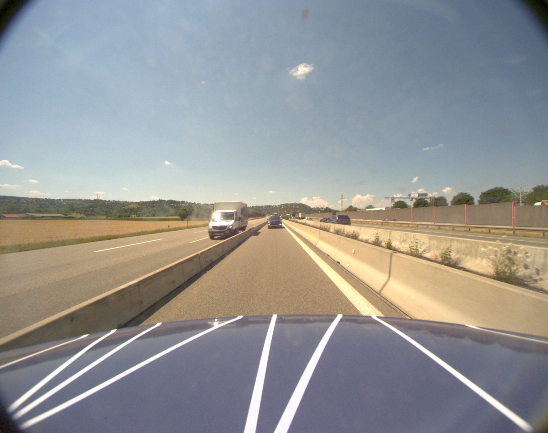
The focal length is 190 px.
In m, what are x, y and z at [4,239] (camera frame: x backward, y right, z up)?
(-27.90, -39.22, -3.04)

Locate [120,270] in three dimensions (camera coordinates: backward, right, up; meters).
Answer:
(-6.64, -5.34, -1.80)

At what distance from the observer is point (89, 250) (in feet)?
38.8

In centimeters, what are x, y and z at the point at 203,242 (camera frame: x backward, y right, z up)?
(-1370, -508, -170)

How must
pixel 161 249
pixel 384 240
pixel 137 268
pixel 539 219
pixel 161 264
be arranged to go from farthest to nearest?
pixel 539 219 > pixel 161 249 > pixel 384 240 > pixel 161 264 > pixel 137 268

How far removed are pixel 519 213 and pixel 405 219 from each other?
21068mm

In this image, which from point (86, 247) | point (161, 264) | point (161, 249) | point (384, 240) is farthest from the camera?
point (86, 247)

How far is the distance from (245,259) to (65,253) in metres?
11.1

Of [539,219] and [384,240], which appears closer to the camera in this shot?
[384,240]

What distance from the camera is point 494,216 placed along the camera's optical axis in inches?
1042

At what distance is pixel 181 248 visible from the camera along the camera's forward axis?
36.5 feet

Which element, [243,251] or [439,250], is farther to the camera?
[243,251]

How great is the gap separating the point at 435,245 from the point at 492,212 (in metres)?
32.4

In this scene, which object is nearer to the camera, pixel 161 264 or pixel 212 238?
pixel 161 264

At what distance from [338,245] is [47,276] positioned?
9666 millimetres

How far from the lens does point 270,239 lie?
1422cm

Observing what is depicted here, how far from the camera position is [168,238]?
57.2 feet

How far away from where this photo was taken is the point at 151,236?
64.9ft

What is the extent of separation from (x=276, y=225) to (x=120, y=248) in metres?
18.7

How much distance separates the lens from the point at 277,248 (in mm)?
10087

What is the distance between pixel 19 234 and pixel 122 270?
1937 inches

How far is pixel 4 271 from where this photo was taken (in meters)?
7.02

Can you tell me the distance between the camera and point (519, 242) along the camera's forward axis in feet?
44.0
